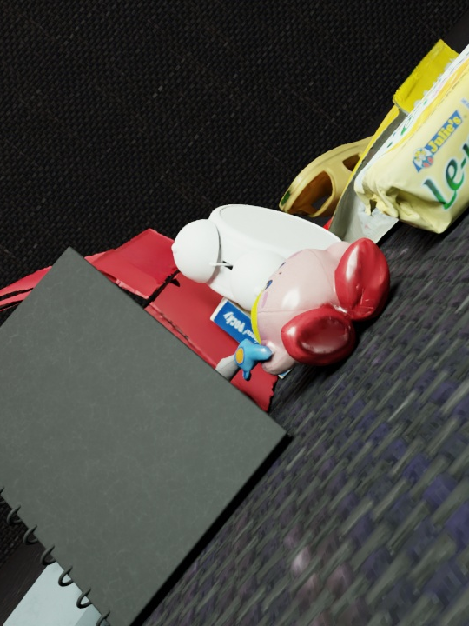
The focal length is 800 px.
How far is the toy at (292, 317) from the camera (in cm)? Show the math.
Endpoints: (217, 370), (380, 249)
Real span ≈ 14.7 cm
Span in pixels = sqrt((380 - 217)^2 + (370 - 249)^2) = 203 px
Distance = focal length * real span / span in pixels = 800 * 14.7 / 203 = 57.9 cm
